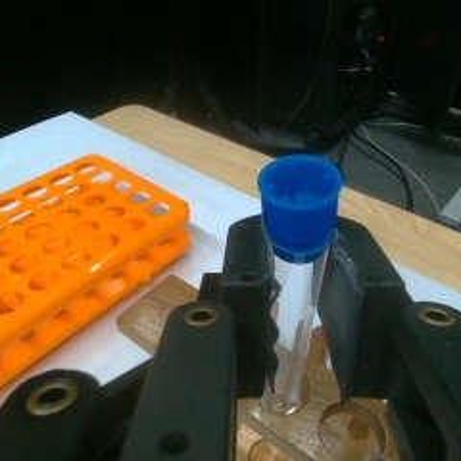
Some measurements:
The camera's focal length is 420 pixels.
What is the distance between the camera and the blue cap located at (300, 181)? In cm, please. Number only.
7.2
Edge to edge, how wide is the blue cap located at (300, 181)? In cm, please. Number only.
1.2
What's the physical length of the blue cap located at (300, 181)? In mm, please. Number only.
19
